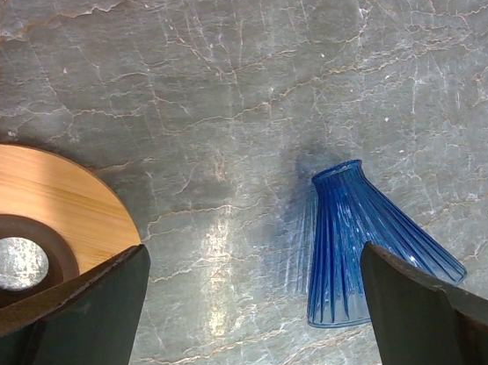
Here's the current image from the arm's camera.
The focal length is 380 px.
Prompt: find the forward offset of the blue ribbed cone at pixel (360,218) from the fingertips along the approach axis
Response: 0.050 metres.

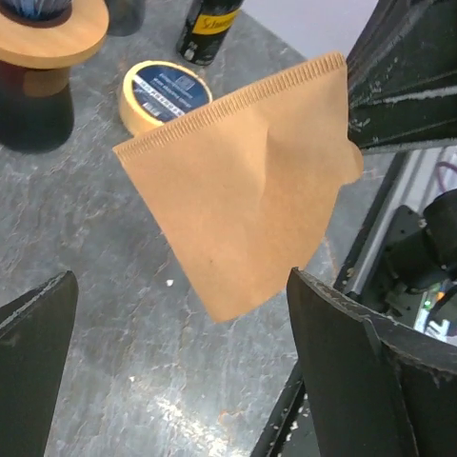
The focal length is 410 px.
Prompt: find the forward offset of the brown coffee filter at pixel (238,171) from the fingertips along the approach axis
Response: 0.069 metres.

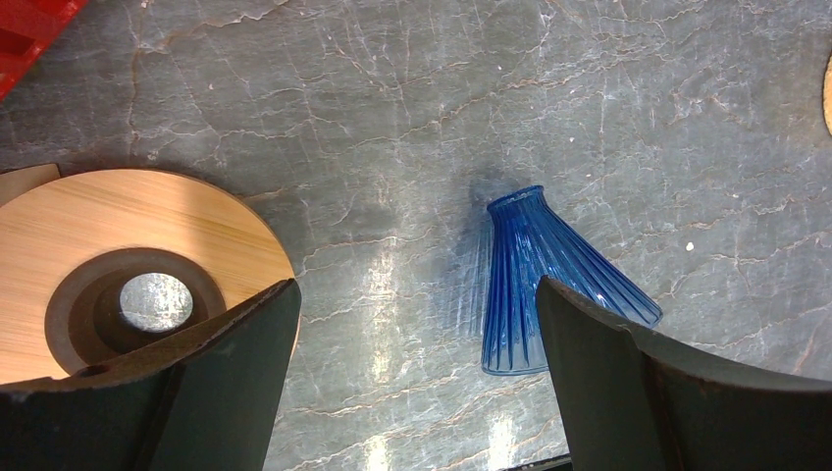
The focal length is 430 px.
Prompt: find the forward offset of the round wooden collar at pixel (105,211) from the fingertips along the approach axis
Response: 0.025 metres.

